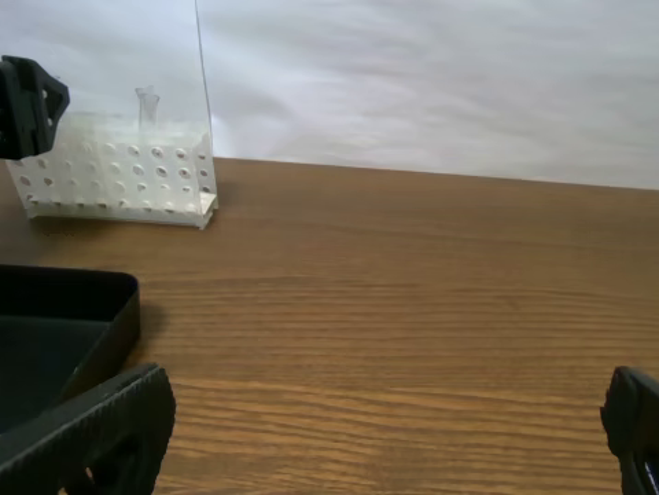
Input: How far forward is the black tray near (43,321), measured from the fingertips along where the gripper points?
Output: 19.2 cm
